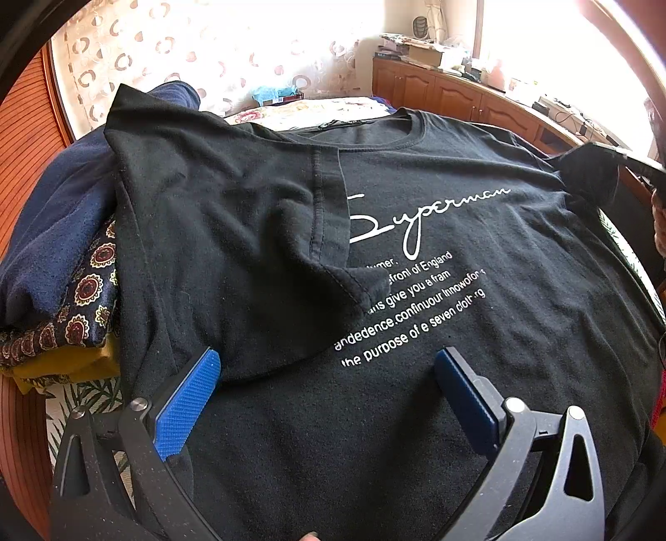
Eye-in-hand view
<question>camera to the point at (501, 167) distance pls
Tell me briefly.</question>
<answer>It's 21.7 centimeters away.</answer>
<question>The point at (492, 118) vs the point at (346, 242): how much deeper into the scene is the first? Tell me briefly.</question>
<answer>That's about 82.7 centimeters.</answer>
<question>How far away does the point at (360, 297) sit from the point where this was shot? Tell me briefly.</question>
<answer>I'd say 11.1 centimeters.</answer>
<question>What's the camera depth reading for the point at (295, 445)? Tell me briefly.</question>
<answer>The point at (295, 445) sits about 9.0 centimeters away.</answer>
